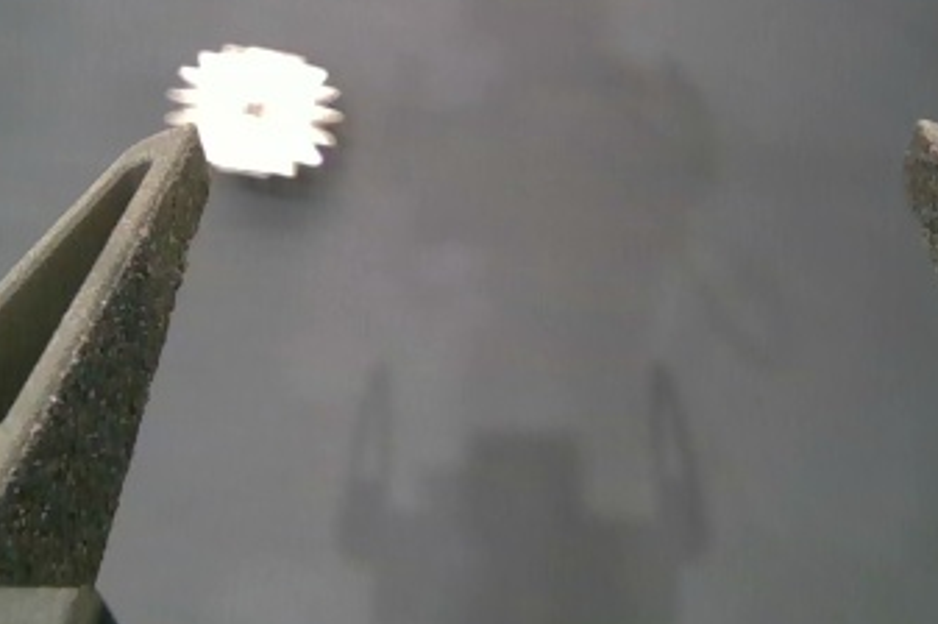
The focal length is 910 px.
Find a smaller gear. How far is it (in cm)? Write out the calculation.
Pixel: (257, 96)
Edges: (247, 174), (263, 47)
Span in the image = sqrt((263 - 247)^2 + (174 - 47)^2) = 128 px
True span ≈ 4.9 cm
Depth = focal length * true span / span in the image = 910 * 4.9 / 128 = 34.8 cm
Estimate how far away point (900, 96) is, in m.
0.369
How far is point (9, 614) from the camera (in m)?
0.063
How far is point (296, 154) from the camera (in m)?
0.333
